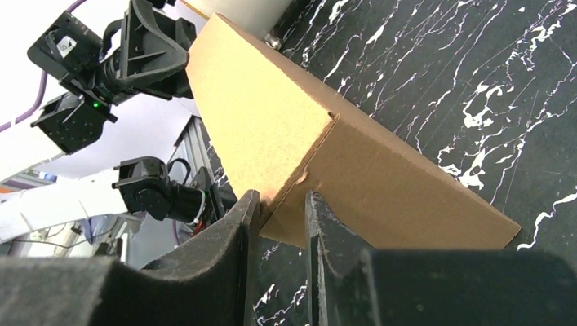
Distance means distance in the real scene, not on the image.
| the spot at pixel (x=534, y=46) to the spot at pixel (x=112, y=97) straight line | 464 mm. |
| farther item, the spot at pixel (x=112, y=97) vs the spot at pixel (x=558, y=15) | The spot at pixel (x=112, y=97). |
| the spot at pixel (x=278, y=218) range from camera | 150 mm. |
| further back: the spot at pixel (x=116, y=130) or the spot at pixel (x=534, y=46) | The spot at pixel (x=116, y=130). |
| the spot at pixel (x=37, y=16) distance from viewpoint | 660 mm. |
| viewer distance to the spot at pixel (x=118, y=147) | 850 mm. |
